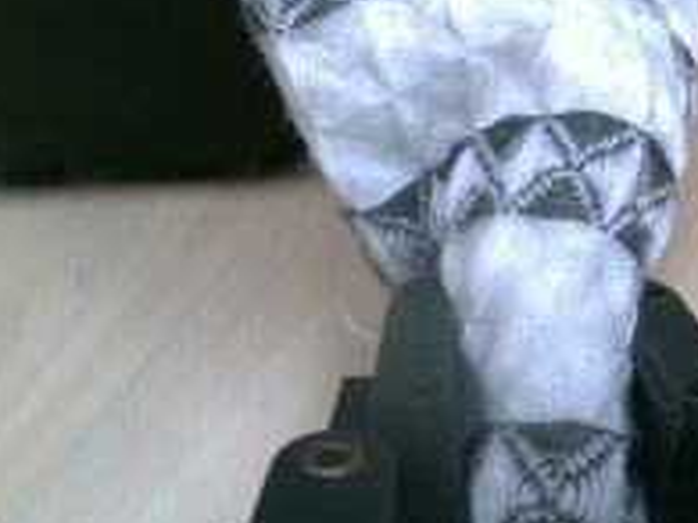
Find the distance between the point at x=234, y=5 and the camera.

14.9 cm

What's the range from the camera to the point at x=431, y=410?

7.5 cm

Can you estimate how far the point at x=449, y=485 is from the point at x=234, y=5?

10.6 cm

which is nearer, the point at x=449, y=485 or the point at x=66, y=259

the point at x=449, y=485

Give me the depth of the point at x=595, y=213.

8.3 cm

